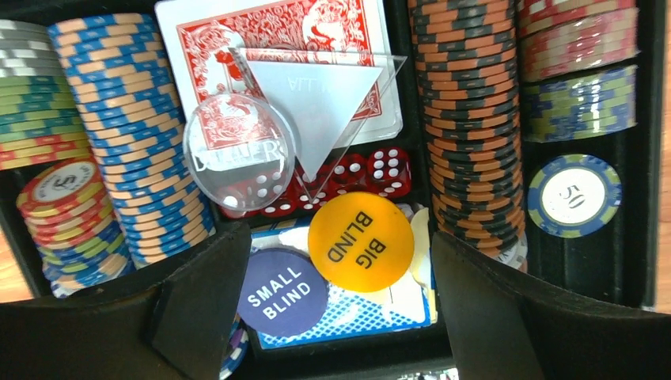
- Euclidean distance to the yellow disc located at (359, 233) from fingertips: 10 millimeters
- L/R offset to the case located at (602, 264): right by 132 millimeters
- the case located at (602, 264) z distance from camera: 170 millimeters
